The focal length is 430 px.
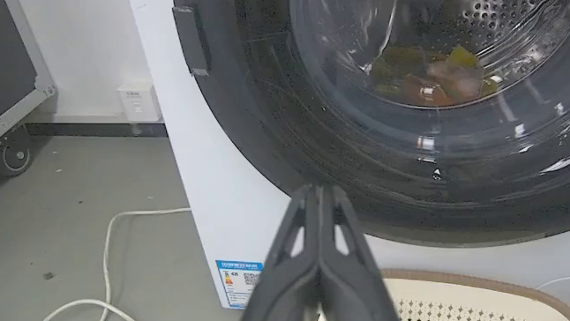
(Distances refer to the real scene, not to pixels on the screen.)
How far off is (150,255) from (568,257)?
0.706 m

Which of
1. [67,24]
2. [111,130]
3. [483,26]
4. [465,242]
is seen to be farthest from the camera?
[111,130]

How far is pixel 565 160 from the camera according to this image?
384 mm

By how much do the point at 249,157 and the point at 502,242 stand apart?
0.285 meters

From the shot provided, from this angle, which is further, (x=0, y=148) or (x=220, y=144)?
(x=0, y=148)

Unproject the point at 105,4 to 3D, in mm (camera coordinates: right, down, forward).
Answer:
(-414, -359, 1040)

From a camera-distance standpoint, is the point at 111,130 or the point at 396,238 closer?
the point at 396,238

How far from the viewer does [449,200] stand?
0.434 meters

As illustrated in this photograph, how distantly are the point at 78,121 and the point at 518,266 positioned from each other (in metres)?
1.160

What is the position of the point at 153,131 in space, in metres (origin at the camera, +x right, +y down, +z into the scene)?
(-0.358, -0.076, 1.221)

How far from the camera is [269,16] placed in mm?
398

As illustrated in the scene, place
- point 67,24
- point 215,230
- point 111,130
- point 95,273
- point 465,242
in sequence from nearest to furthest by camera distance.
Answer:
point 465,242 < point 215,230 < point 95,273 < point 67,24 < point 111,130

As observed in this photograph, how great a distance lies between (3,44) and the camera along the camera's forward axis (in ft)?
3.410

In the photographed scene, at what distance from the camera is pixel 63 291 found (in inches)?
31.71

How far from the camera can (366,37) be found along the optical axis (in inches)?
17.06

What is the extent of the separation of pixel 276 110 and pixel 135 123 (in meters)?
0.888

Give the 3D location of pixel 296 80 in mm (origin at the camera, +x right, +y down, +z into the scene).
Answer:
(10, -78, 428)

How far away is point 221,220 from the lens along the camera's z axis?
569mm

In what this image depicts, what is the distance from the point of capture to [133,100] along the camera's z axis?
3.781 feet

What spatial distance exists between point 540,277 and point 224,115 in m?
0.442

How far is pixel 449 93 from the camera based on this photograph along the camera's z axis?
44.2cm

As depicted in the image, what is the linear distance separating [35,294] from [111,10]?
63.9 centimetres

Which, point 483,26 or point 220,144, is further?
point 220,144
